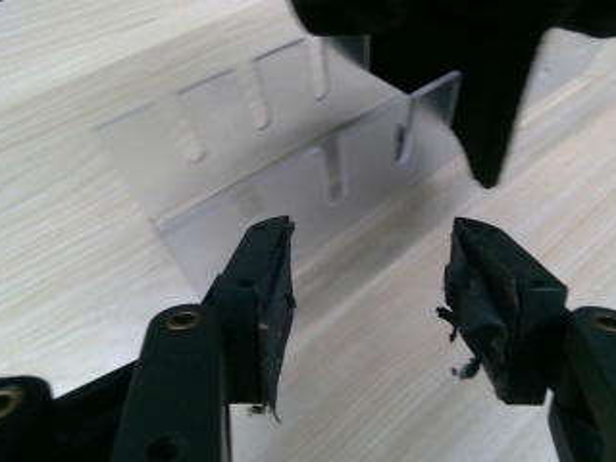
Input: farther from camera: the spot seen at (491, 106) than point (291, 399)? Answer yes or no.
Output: No
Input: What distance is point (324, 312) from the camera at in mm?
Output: 198
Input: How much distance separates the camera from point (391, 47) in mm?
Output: 209
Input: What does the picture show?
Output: A black gripper with worn, torn fingertips is over a pale wood-grain surface, near a clear plastic piece with slots and a black object.
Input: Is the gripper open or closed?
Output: Open
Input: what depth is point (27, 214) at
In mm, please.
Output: 245
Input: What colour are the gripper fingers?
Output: Black
